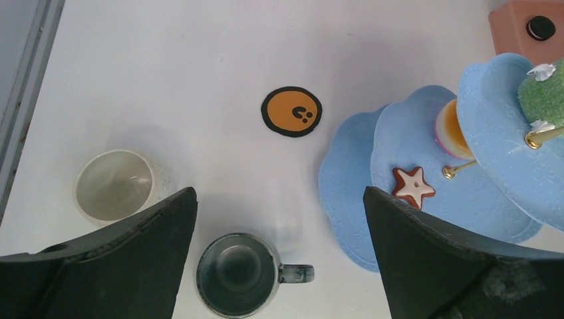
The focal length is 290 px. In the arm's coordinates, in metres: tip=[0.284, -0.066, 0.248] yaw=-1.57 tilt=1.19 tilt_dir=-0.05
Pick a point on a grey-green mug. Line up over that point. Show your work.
Grey-green mug: pixel (236, 275)
Spot straight below the gripper: (257, 228)
Offset right in the picture: about -0.024 m
Offset up in the picture: about -0.057 m
Picture right, in the arm's axes = (cos(yaw), sin(yaw)) = (cos(-1.57), sin(-1.57)) = (0.001, -1.000)
Picture up, in the arm's axes = (-sin(yaw), cos(yaw)) = (1.000, 0.001)
Move = offset right * picture right + offset up * picture up = -0.024 * (0.001, -1.000) + (-0.057) * (1.000, 0.001) = (-0.057, 0.024) m
Target = tip + move = (0.284, -0.066) + (-0.057, 0.024) = (0.227, -0.042) m
Length of the move = sqrt((-0.057)^2 + 0.024^2) = 0.062 m
Lined up before moving (within 0.02 m)? 0.062 >= 0.02, so no
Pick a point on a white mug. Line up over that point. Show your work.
White mug: pixel (114, 187)
Spot straight below the gripper: (257, 228)
Offset right in the picture: about -0.174 m
Offset up in the picture: about 0.045 m
Picture right, in the arm's axes = (cos(yaw), sin(yaw)) = (cos(-1.57), sin(-1.57)) = (0.001, -1.000)
Picture up, in the arm's axes = (-sin(yaw), cos(yaw)) = (1.000, 0.001)
Move = offset right * picture right + offset up * picture up = -0.174 * (0.001, -1.000) + 0.045 * (1.000, 0.001) = (0.045, 0.174) m
Target = tip + move = (0.284, -0.066) + (0.045, 0.174) = (0.329, 0.108) m
Length of the move = sqrt(0.045^2 + 0.174^2) = 0.180 m
Lined up before moving (within 0.02 m)? 0.180 >= 0.02, so no
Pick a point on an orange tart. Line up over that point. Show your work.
Orange tart: pixel (449, 129)
Spot straight below the gripper: (257, 228)
Offset right in the picture: about 0.193 m
Offset up in the picture: about 0.093 m
Picture right, in the arm's axes = (cos(yaw), sin(yaw)) = (cos(-1.57), sin(-1.57)) = (0.001, -1.000)
Picture up, in the arm's axes = (-sin(yaw), cos(yaw)) = (1.000, 0.001)
Move = offset right * picture right + offset up * picture up = 0.193 * (0.001, -1.000) + 0.093 * (1.000, 0.001) = (0.093, -0.193) m
Target = tip + move = (0.284, -0.066) + (0.093, -0.193) = (0.377, -0.259) m
Length of the move = sqrt(0.093^2 + (-0.193)^2) = 0.214 m
Lined up before moving (within 0.02 m)? 0.214 >= 0.02, so no
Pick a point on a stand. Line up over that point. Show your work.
Stand: pixel (346, 193)
Spot straight below the gripper: (257, 228)
Offset right in the picture: about 0.120 m
Offset up in the picture: about 0.047 m
Picture right, in the arm's axes = (cos(yaw), sin(yaw)) = (cos(-1.57), sin(-1.57)) = (0.001, -1.000)
Picture up, in the arm's axes = (-sin(yaw), cos(yaw)) = (1.000, 0.001)
Move = offset right * picture right + offset up * picture up = 0.120 * (0.001, -1.000) + 0.047 * (1.000, 0.001) = (0.047, -0.120) m
Target = tip + move = (0.284, -0.066) + (0.047, -0.120) = (0.331, -0.186) m
Length of the move = sqrt(0.047^2 + (-0.120)^2) = 0.129 m
Lined up before moving (within 0.02 m)? 0.129 >= 0.02, so no
